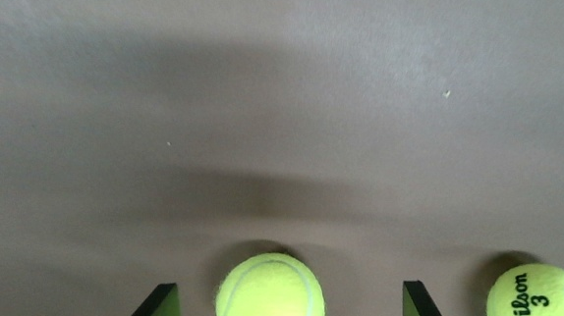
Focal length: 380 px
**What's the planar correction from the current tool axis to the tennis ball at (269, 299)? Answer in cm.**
1.5 centimeters to the left, 3.0 centimeters down.

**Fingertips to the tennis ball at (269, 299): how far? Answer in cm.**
Approx. 5.8 centimeters.

